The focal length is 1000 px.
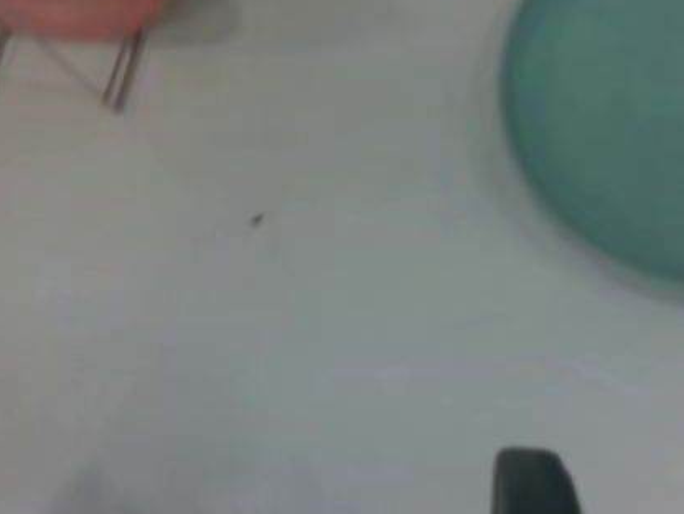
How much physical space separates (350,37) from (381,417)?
0.20m

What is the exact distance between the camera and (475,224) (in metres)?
0.44

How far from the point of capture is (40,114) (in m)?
0.53

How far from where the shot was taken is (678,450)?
1.260 feet

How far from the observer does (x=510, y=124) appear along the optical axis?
1.478ft

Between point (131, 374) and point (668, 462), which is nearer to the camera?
point (668, 462)

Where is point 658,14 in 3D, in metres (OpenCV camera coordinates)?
(0.141, -0.109, 0.456)

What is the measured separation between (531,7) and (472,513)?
0.23 meters

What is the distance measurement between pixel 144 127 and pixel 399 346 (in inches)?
7.24

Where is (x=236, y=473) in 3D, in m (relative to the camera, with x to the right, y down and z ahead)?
(-0.045, 0.093, 0.426)

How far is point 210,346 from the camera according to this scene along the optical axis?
45.3 cm

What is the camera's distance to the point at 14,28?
56.1 centimetres

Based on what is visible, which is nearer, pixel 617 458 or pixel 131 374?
pixel 617 458

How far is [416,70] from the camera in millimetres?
485

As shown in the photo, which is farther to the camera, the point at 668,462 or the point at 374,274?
the point at 374,274

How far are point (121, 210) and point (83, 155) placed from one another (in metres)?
0.04

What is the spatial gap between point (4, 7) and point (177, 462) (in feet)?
0.85

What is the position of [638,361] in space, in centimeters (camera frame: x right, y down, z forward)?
(11.8, 4.2, 40.1)

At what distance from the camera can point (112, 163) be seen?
0.51 metres

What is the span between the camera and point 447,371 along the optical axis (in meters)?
0.42

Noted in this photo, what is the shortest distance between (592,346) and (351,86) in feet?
0.57
